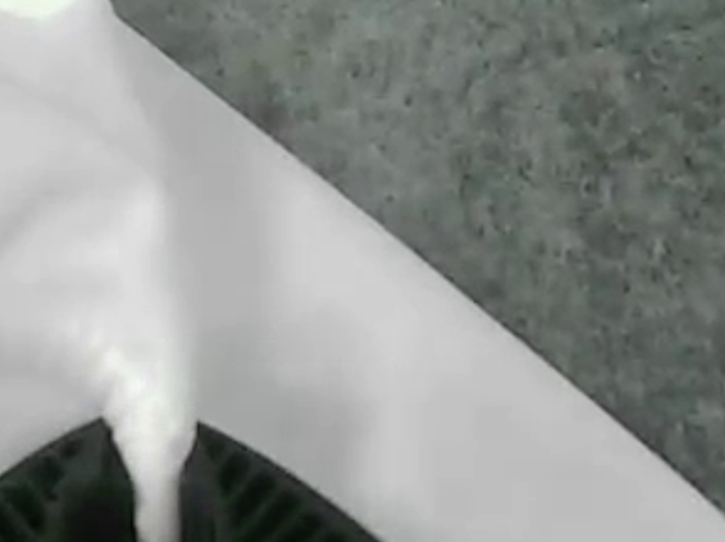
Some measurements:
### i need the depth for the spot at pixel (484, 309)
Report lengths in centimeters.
16.1 cm

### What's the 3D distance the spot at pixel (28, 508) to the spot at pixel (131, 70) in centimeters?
7.2 cm

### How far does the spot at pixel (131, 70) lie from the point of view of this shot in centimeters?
16.0 cm

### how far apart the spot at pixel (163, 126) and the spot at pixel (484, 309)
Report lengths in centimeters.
5.2 cm

